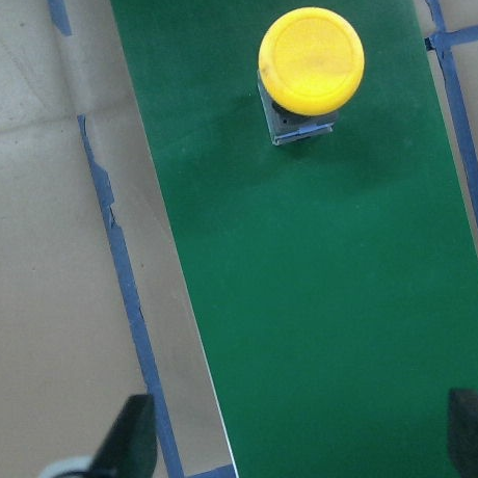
Prompt: Up or down, and how much, to bring the fingers in line with the yellow cap in the wrist camera picture?
Response: Measured in the wrist cam image, the yellow cap's vertical distance from the end effector's aim line is 12.3 cm up.

Prompt: How far apart sideways are the gripper tips and the yellow cap, and in what direction?
Response: In the left-right direction, the yellow cap is displaced from the claw by 0.7 cm to the right.

Prompt: What advance is still needed to bring the fingertips level with the yellow cap?
Response: The gripper's remaining advance to be level with the yellow cap is 4.6 cm.

